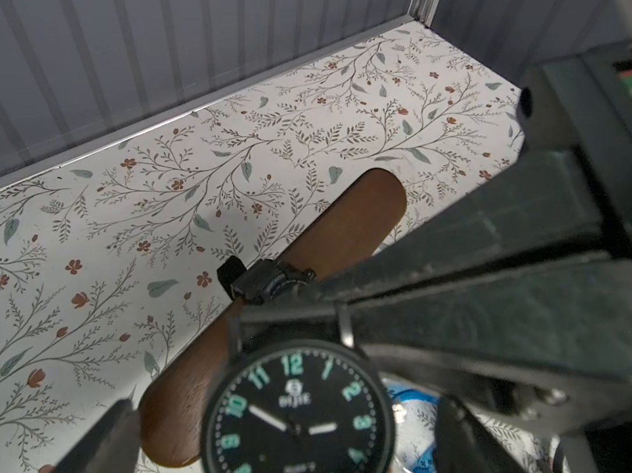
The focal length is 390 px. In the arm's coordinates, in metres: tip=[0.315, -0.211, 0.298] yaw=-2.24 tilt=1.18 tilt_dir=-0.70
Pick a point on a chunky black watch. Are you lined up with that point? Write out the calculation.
Chunky black watch: at (297, 422)
Going straight down, the gripper lands at: (279, 417)
Offset right in the picture ≈ 0.002 m
Offset up in the picture ≈ -0.005 m
Picture right, in the arm's axes = (cos(yaw), sin(yaw)) = (cos(-2.24), sin(-2.24)) = (-0.620, -0.784)
Picture up, in the arm's axes = (-sin(yaw), cos(yaw)) = (0.784, -0.620)
Move = offset right × picture right + offset up × picture up = 0.002 × (-0.620, -0.784) + (-0.005) × (0.784, -0.620) = (-0.005, 0.002) m
New position = tip + move = (0.315, -0.211) + (-0.005, 0.002) = (0.310, -0.209) m
Length of the move = √((-0.005)² + 0.002²) = 0.005 m
Lined up (within 0.02 m)? 0.005 < 0.02, so yes
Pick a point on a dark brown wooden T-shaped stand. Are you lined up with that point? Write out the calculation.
Dark brown wooden T-shaped stand: at (343, 236)
Going straight down, the gripper lands at: (279, 417)
Offset right in the picture ≈ 0.054 m
Offset up in the picture ≈ 0.141 m
Picture right, in the arm's axes = (cos(yaw), sin(yaw)) = (cos(-2.24), sin(-2.24)) = (-0.620, -0.784)
Picture up, in the arm's axes = (-sin(yaw), cos(yaw)) = (0.784, -0.620)
Move = offset right × picture right + offset up × picture up = 0.054 × (-0.620, -0.784) + 0.141 × (0.784, -0.620) = (0.077, -0.130) m
New position = tip + move = (0.315, -0.211) + (0.077, -0.130) = (0.392, -0.341) m
Length of the move = √(0.077² + (-0.130)²) = 0.151 m
Lined up (within 0.02 m)? 0.151 ≥ 0.02, so no
